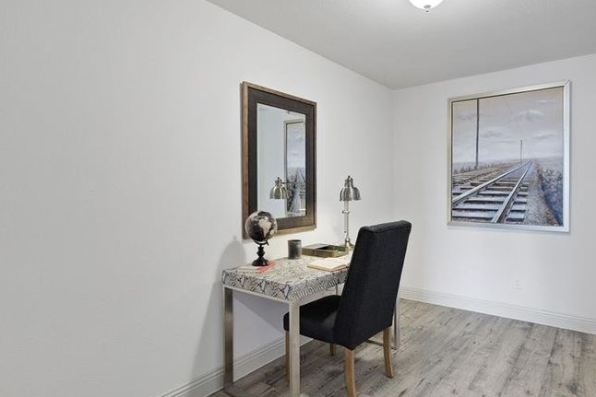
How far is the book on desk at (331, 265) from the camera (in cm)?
247.1
